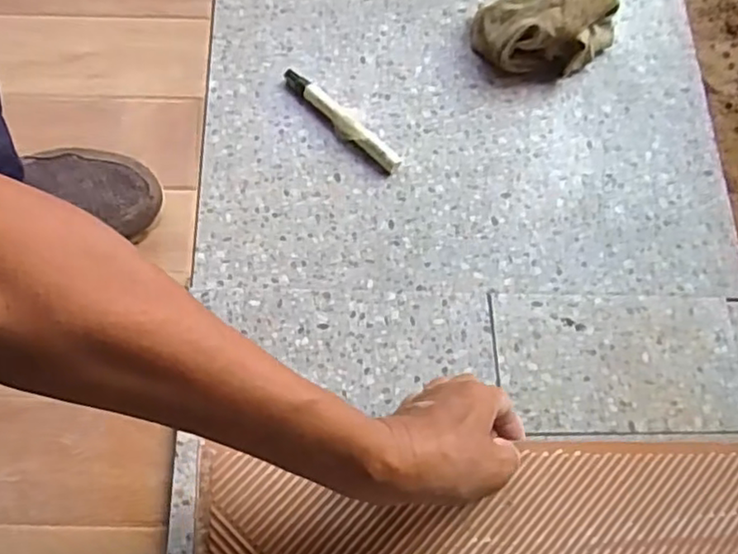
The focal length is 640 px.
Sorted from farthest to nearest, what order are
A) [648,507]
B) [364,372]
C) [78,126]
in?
[78,126]
[364,372]
[648,507]

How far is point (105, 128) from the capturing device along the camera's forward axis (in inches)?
24.22

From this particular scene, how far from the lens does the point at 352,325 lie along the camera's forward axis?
1.797 feet

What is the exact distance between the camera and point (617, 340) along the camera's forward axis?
1.863 ft

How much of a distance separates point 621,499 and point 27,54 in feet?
2.194

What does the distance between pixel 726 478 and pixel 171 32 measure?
0.638 m

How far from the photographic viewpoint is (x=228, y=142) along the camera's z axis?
617mm

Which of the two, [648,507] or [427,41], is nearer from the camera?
[648,507]

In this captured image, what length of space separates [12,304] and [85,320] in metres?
0.031

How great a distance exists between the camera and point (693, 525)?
0.471 meters

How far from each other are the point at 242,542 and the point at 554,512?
219mm

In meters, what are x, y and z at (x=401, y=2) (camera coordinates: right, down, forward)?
(0.032, -0.289, 0.710)

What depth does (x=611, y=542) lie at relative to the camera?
1.498 feet

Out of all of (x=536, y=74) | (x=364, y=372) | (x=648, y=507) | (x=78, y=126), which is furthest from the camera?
(x=536, y=74)

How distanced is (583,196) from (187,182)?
1.223 ft

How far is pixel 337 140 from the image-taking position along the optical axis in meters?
0.627

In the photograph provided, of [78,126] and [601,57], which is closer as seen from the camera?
[78,126]

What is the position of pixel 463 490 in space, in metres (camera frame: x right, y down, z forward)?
(0.054, 0.123, 0.368)

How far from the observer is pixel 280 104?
2.104 ft

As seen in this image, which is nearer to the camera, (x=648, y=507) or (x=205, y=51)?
(x=648, y=507)

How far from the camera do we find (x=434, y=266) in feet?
1.930

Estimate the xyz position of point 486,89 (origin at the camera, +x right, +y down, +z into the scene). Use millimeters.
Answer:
(116, -187, 676)

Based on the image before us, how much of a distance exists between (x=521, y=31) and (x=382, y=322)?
1.042 feet
